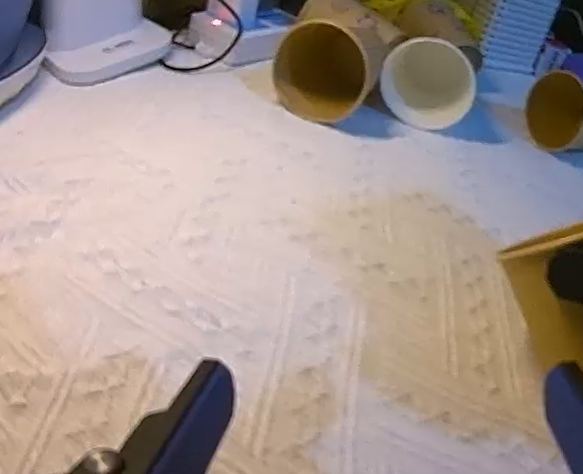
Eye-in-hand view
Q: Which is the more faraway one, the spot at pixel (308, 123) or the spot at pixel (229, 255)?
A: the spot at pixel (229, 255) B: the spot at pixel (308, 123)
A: B: the spot at pixel (308, 123)
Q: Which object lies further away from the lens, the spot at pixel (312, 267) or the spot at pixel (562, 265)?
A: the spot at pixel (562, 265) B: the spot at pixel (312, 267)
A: B: the spot at pixel (312, 267)
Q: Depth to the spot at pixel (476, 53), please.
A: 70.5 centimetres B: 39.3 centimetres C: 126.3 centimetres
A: B: 39.3 centimetres
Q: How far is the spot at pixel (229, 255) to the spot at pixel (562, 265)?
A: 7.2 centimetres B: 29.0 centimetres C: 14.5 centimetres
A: C: 14.5 centimetres
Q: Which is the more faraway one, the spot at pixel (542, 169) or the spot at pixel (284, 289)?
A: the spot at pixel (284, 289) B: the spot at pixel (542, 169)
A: B: the spot at pixel (542, 169)
